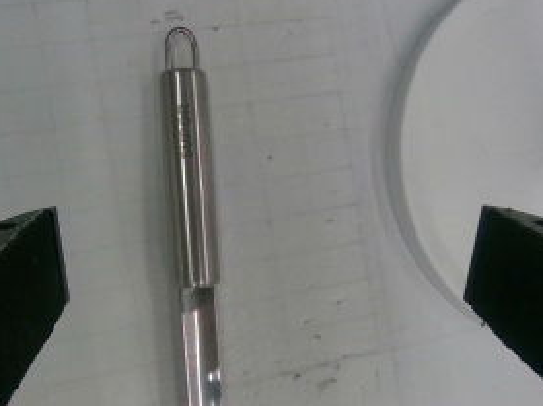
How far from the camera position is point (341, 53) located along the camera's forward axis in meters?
0.222

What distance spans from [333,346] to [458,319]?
72 mm

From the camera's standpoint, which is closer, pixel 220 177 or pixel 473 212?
pixel 220 177

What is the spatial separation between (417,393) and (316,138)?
14.5cm

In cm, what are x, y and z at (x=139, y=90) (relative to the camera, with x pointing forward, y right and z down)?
(19.4, -6.3, -5.3)

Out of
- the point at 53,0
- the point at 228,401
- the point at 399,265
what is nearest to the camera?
the point at 53,0

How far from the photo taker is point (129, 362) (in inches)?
7.57

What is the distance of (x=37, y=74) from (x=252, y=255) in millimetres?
131

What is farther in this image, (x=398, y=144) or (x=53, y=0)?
(x=398, y=144)

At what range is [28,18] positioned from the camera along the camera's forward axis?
7.09 inches

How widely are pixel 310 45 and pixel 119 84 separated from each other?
9.7 centimetres

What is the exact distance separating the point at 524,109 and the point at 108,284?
226 millimetres

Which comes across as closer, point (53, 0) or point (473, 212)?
point (53, 0)

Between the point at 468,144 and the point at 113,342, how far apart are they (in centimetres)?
19.9

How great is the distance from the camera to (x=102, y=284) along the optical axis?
18.9 cm

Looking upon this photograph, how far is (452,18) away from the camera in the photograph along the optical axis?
230 millimetres

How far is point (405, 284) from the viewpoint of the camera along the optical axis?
0.232 m

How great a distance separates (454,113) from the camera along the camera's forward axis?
0.223 meters

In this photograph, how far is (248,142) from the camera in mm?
208

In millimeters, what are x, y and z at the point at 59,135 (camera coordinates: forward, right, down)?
(184, -97, -31)

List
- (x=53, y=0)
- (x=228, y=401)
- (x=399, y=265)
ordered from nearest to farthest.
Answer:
(x=53, y=0)
(x=228, y=401)
(x=399, y=265)

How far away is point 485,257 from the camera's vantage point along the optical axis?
92mm

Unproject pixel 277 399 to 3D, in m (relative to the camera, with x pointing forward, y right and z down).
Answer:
(0.212, 0.002, 0.098)
